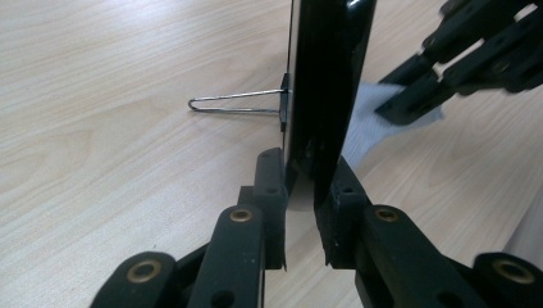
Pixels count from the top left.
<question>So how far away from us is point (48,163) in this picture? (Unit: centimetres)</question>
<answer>17.5</answer>
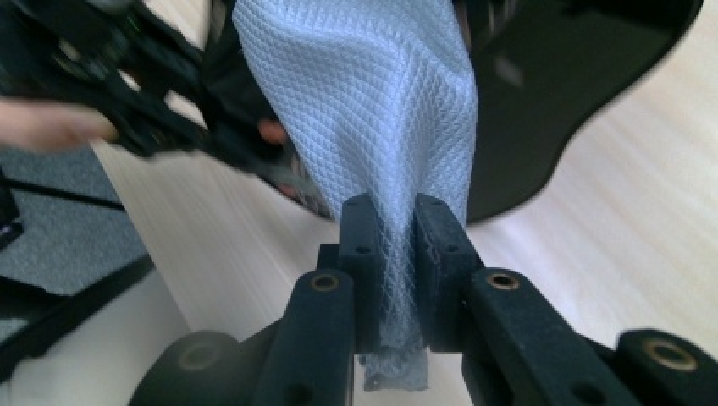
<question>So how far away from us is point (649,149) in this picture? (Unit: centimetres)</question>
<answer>28.7</answer>
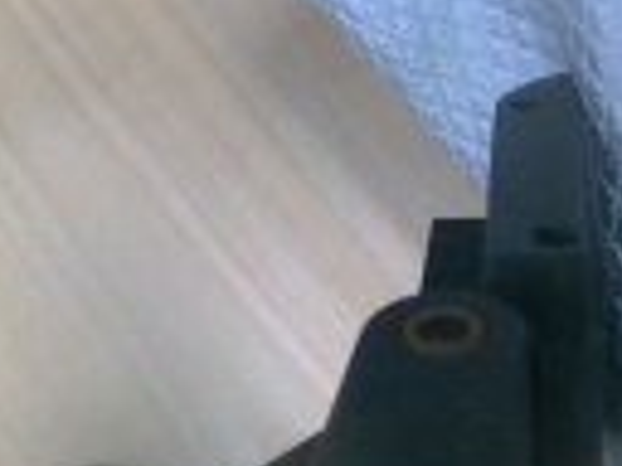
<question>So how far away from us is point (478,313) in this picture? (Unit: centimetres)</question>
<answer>7.1</answer>
